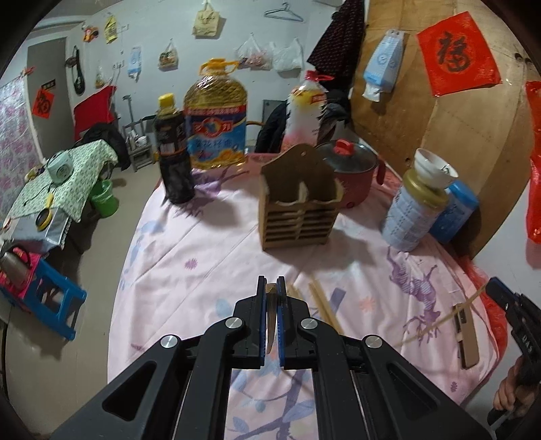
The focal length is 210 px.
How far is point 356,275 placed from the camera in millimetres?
398

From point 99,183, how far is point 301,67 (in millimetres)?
2318

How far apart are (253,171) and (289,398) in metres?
0.544

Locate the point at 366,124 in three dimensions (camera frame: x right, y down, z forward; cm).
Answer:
(51.9, -58.2, 94.9)

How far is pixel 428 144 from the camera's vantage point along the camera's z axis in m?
0.568

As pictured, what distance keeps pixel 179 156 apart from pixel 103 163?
158.7 cm

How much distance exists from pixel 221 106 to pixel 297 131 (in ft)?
0.702

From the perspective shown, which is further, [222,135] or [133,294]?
[222,135]

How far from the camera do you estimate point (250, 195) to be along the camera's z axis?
1.737 feet

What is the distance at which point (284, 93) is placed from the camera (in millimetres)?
2110

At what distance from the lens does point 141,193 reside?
5.314 ft

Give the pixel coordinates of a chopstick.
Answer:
(271, 325)

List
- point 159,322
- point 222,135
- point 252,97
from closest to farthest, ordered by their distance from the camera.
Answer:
point 159,322 < point 222,135 < point 252,97

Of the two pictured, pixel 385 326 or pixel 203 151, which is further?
pixel 203 151

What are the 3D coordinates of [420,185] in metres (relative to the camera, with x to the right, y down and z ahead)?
(0.322, -0.098, 0.361)

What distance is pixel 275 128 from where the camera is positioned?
43.07 inches

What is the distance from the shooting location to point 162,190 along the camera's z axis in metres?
0.510

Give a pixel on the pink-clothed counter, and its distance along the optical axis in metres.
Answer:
[209,257], 0.395 metres

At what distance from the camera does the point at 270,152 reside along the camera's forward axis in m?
1.156
